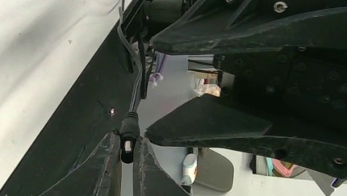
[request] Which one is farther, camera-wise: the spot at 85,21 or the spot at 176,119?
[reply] I'd go with the spot at 85,21.
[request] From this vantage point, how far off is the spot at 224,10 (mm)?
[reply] It's 204 mm away.
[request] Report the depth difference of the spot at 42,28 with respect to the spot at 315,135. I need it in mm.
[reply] About 80 mm further away.
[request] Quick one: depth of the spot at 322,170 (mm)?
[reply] The camera is 211 mm from the spot at 322,170.
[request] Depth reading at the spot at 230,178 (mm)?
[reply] 2766 mm, roughly.
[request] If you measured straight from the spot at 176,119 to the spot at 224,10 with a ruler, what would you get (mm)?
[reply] It comes to 68 mm.
